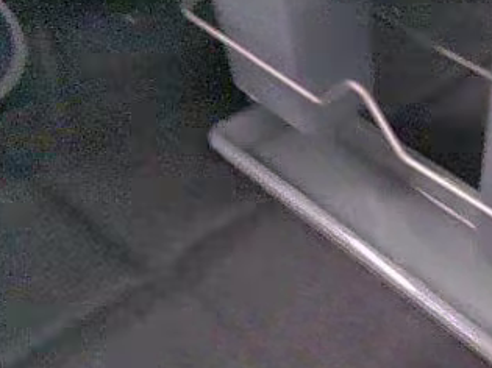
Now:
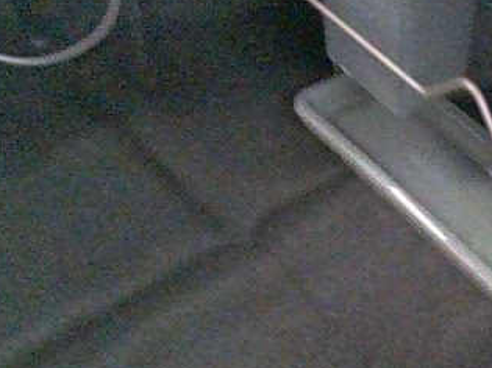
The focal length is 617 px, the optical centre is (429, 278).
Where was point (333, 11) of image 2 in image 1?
[227, 35]
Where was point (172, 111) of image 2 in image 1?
[87, 159]
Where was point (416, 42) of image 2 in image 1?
[312, 59]
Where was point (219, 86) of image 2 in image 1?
[135, 130]
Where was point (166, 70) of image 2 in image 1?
[80, 120]
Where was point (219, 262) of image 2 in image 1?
[138, 302]
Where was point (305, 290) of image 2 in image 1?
[228, 321]
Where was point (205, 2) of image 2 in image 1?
[120, 52]
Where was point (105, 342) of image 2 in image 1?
out of view
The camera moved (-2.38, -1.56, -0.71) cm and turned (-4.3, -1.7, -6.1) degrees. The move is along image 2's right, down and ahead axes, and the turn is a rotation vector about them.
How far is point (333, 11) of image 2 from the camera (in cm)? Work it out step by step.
In image 1: (227, 35)
Lens distortion: small
With the camera's turn undone = (227, 35) rotated by (4.3, 1.7, 6.1) degrees = (271, -38)
Disparity in x = 271 − 333 = -62 px
Pixels from centre = 271 − 429 = -158 px
Depth = (focal length × move right − pixels from centre × move ahead) ÷ disparity = (617 × (-2.38) − (-158) × (-0.71)) ÷ (-62) = (-1468.46 − 112.18) ÷ (-62) = -1580.64 ÷ (-62) = 25.5 cm
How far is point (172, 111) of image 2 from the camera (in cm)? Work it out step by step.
In image 1: (87, 159)
Lens distortion: small
With the camera's turn undone = (87, 159) rotated by (4.3, 1.7, 6.1) degrees = (121, 77)
Disparity in x = 121 − 172 = -51 px
Pixels from centre = 121 − 429 = -308 px
Depth = (focal length × move right − pixels from centre × move ahead) ÷ disparity = (617 × (-2.38) − (-308) × (-0.71)) ÷ (-51) = (-1468.46 − 218.68) ÷ (-51) = -1687.14 ÷ (-51) = 33.1 cm
